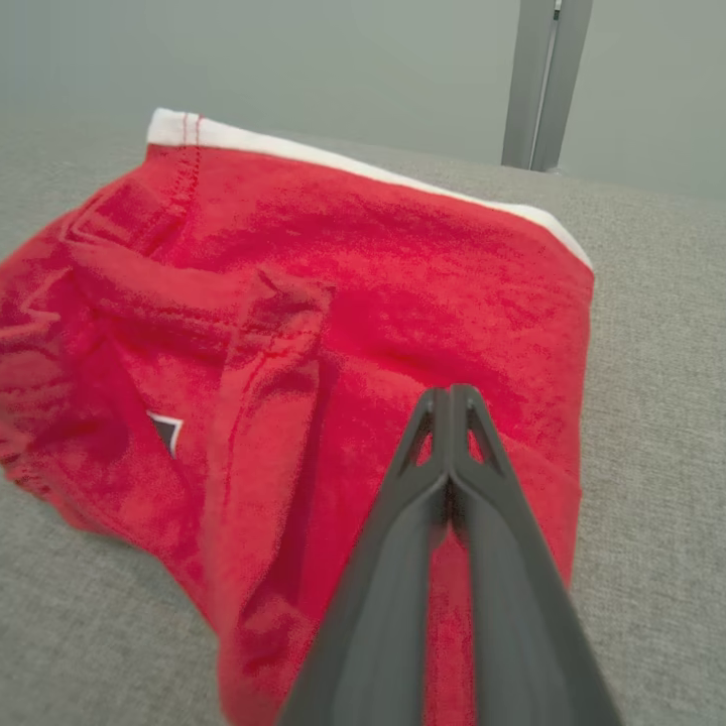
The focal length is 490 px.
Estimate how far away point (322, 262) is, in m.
0.140
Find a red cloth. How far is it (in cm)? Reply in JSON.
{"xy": [184, 278], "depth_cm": 12.9}
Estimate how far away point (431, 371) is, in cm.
13.3
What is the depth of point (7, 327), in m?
0.111
